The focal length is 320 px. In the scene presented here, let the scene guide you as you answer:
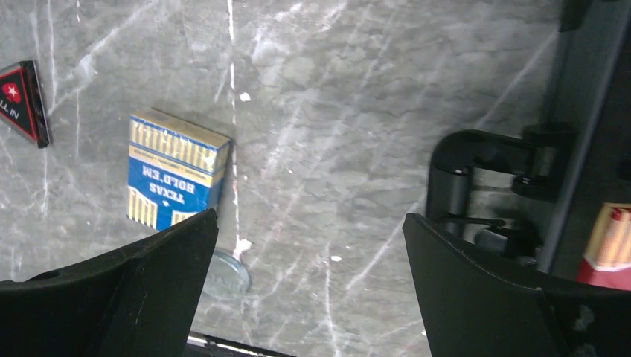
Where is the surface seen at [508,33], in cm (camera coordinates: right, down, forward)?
(10.2, -7.9, 17.5)

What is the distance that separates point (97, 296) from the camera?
71mm

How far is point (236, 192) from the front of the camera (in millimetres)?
253

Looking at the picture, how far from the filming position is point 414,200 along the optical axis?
0.228 meters

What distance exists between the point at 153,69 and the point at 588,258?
0.931 ft

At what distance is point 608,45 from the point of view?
127 mm

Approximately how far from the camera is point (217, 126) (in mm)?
232

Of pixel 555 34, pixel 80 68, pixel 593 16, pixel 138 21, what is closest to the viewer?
pixel 593 16

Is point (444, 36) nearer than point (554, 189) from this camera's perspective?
No

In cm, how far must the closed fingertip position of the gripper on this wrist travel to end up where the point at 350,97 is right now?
9.3

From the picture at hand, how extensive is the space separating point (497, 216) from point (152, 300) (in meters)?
0.212

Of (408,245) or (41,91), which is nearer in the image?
(408,245)

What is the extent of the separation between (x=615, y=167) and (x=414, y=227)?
9.8 centimetres

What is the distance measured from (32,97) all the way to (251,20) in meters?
0.188

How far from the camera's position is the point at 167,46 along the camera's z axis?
0.214 m

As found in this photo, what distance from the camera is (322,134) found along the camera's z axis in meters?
0.220

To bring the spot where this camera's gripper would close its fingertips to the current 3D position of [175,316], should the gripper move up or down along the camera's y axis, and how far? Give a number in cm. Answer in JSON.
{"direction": "down", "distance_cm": 2.8}

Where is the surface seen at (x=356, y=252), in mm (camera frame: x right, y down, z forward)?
(28, 60, 256)

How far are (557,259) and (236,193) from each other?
0.691 ft

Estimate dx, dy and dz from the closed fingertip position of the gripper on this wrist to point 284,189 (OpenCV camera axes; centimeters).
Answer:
(-2.2, -0.9, 9.5)

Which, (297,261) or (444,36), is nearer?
(444,36)

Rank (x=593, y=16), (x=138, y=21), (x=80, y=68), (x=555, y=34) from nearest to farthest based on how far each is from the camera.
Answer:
(x=593, y=16) → (x=555, y=34) → (x=138, y=21) → (x=80, y=68)

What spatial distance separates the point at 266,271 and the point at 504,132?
0.699 ft

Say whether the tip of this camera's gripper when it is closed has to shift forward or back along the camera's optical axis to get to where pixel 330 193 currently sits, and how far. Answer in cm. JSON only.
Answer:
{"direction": "forward", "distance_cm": 8.9}

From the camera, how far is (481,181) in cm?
21.2

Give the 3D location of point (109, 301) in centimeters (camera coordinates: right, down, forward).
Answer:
(-5.0, 2.9, 7.5)

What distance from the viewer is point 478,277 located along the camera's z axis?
78 mm
